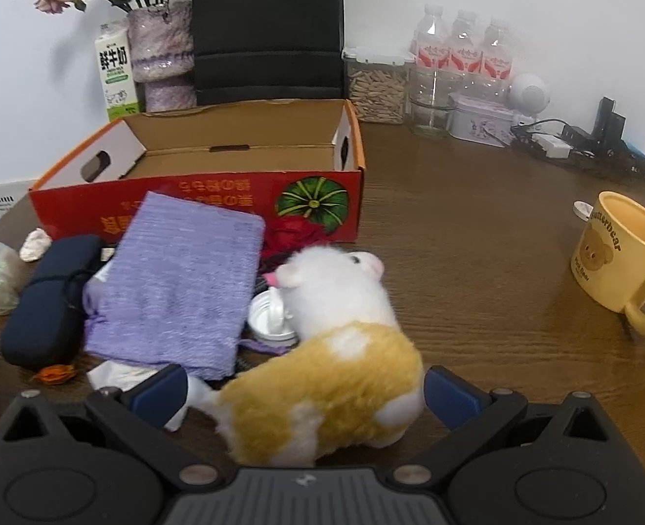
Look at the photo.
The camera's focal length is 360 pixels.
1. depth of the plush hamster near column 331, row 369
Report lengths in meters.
0.154 m
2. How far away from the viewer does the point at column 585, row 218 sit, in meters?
0.374 m
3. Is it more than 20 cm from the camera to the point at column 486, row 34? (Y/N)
Y
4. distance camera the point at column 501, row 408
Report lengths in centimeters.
7.7 cm
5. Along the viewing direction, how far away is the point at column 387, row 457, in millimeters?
174 mm
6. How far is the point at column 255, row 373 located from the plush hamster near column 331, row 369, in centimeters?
3.6 cm
